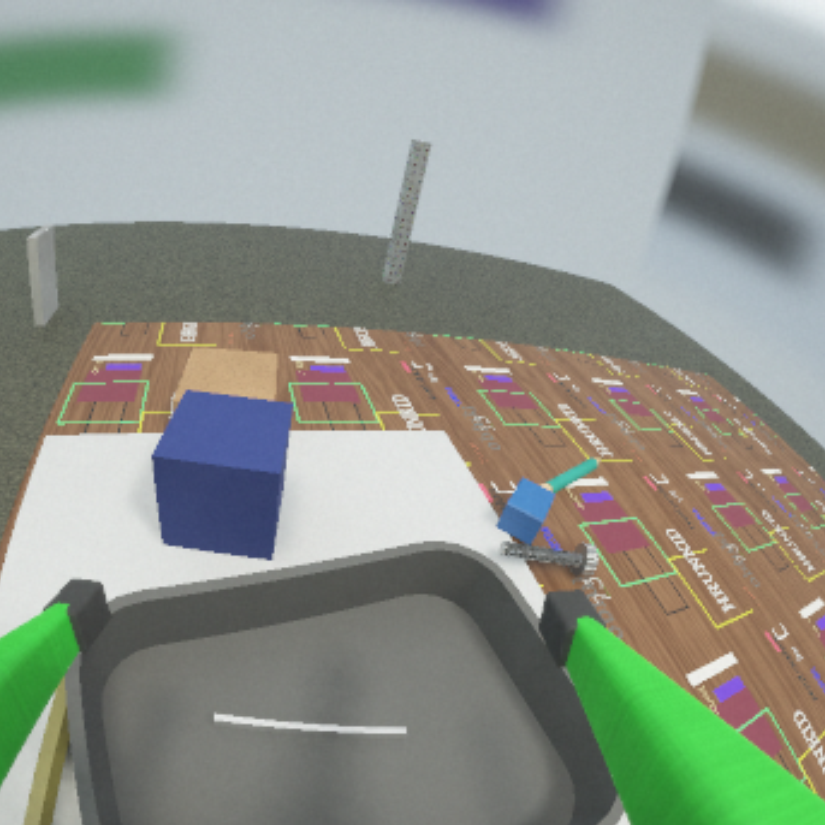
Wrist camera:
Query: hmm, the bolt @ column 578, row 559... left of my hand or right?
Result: Compared with the jaws, the bolt @ column 578, row 559 is off to the right.
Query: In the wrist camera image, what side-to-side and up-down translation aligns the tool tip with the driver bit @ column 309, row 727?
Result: In the wrist camera view, aligning the jaws with the driver bit @ column 309, row 727 takes a move of 0 inches to the left and 3 inches down.
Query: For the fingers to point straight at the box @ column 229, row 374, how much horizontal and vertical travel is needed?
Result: Aligning the claw with the box @ column 229, row 374 in the gripper frame takes 3 inches to the left and 1 inch up.
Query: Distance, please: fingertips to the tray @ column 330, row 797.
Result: The straight-line distance between the gripper tips and the tray @ column 330, row 797 is 3 inches.
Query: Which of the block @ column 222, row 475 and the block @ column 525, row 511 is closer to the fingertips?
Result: Weighing the block @ column 525, row 511 against the block @ column 222, row 475, the one closer to the hand is the block @ column 222, row 475.
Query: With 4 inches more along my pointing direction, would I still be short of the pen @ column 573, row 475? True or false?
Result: true
